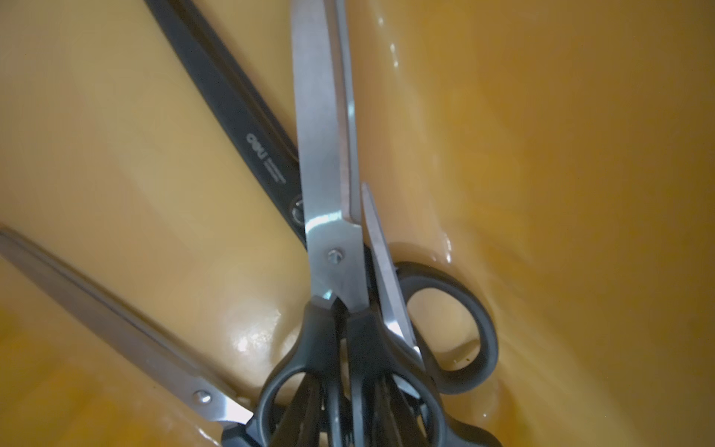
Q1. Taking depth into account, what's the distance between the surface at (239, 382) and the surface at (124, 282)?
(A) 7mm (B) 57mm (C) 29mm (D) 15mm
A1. B

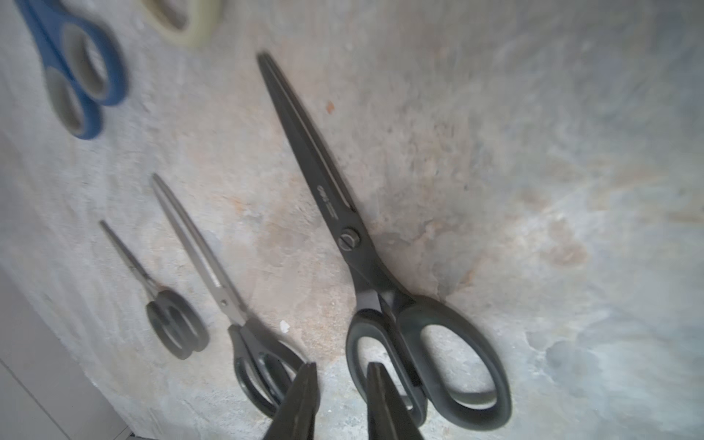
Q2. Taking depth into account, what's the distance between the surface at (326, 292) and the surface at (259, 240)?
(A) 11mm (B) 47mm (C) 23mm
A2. B

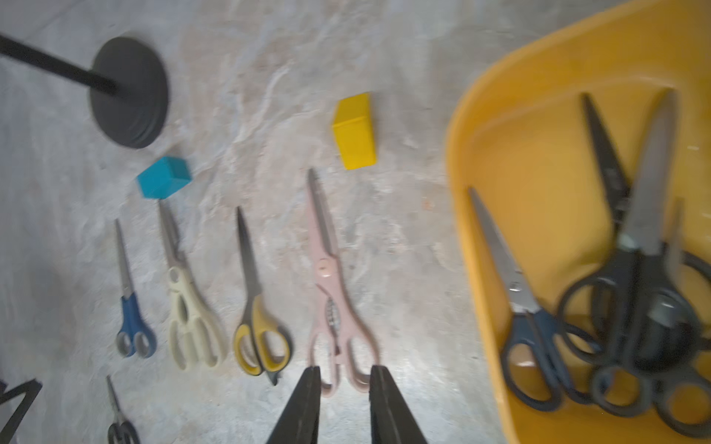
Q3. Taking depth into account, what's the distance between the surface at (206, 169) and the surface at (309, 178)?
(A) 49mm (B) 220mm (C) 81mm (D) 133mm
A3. D

